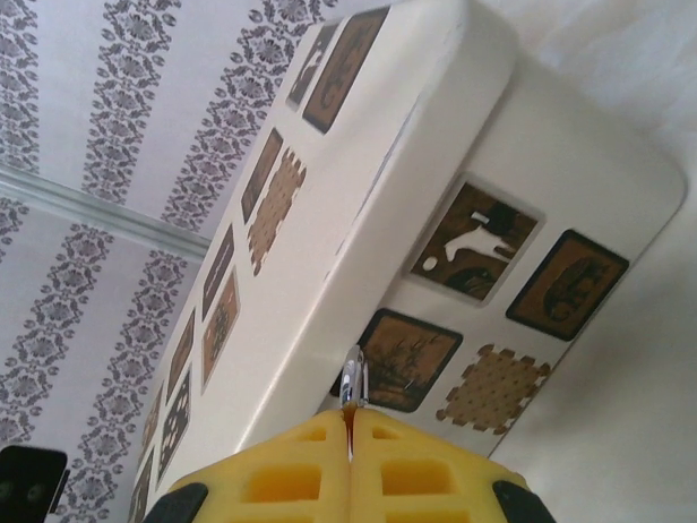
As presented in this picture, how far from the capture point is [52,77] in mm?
551

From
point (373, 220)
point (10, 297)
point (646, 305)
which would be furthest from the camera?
point (10, 297)

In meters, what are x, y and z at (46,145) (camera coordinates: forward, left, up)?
(0.661, 0.455, 0.175)

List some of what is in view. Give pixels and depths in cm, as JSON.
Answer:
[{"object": "thin metal key", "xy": [355, 380], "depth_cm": 10.0}]

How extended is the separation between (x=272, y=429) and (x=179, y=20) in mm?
496

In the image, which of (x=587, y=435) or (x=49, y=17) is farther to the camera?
(x=49, y=17)

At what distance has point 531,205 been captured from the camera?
10.8 cm

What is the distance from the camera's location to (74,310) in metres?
0.712

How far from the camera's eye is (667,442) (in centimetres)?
10.5

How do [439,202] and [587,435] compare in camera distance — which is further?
[587,435]

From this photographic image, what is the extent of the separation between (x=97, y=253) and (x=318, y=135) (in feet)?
2.486

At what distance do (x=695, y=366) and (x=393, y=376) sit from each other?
0.072m

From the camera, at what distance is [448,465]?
0.224 ft

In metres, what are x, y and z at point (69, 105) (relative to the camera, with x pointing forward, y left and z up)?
(0.590, 0.374, 0.209)

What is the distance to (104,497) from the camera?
63.8cm

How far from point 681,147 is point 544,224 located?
0.176 ft

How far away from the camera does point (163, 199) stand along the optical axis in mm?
754

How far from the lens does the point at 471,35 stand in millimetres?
85
